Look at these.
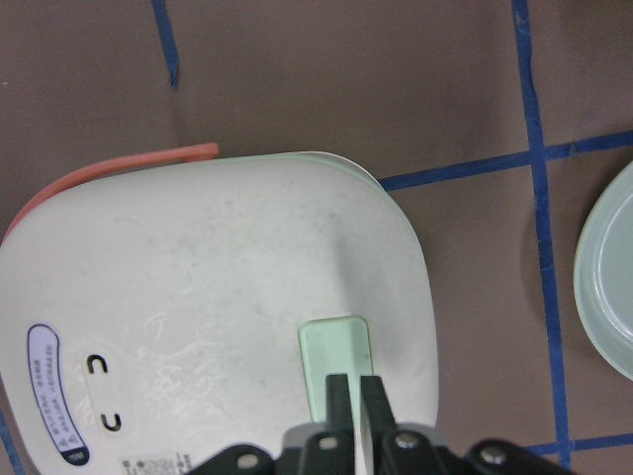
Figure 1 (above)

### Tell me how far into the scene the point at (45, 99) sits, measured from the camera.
34.4 centimeters

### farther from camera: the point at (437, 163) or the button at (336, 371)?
The point at (437, 163)

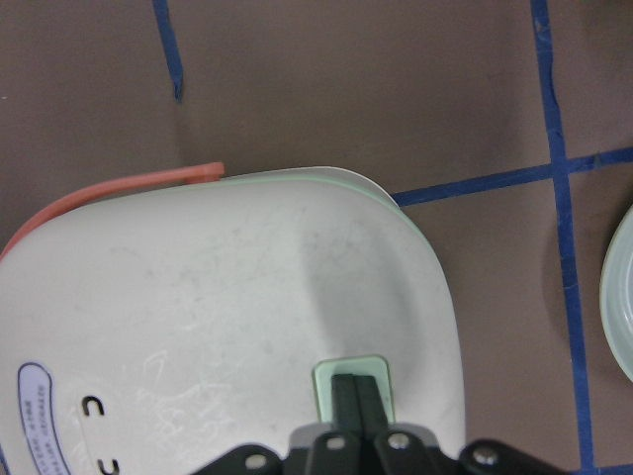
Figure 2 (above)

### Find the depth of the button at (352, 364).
15.2 centimeters

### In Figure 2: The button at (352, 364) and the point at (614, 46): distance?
27.5 centimeters

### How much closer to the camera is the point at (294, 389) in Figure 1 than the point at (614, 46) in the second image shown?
11.4 centimeters

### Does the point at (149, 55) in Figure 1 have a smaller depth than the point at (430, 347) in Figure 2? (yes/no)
No

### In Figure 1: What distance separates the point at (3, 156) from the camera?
35.7 centimeters

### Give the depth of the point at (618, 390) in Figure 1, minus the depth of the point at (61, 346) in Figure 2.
19.9 centimeters

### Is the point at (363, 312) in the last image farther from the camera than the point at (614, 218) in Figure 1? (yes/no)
No

